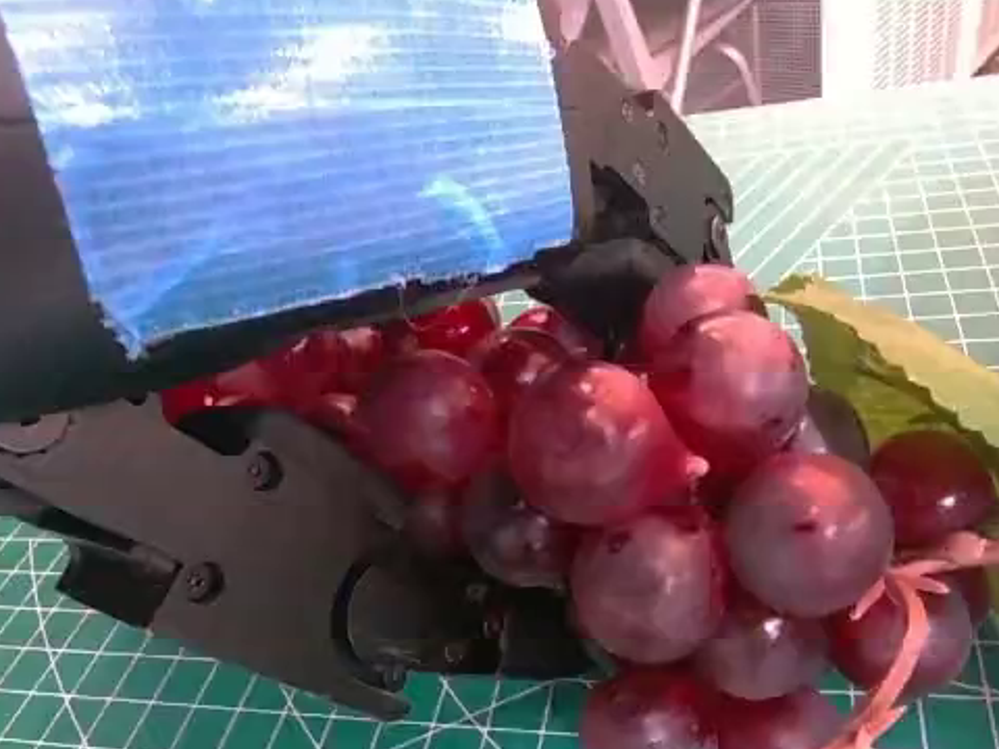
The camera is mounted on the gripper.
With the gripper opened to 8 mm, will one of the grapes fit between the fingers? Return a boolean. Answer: False
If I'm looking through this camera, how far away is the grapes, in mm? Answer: Roughly 91 mm
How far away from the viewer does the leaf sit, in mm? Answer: Roughly 100 mm
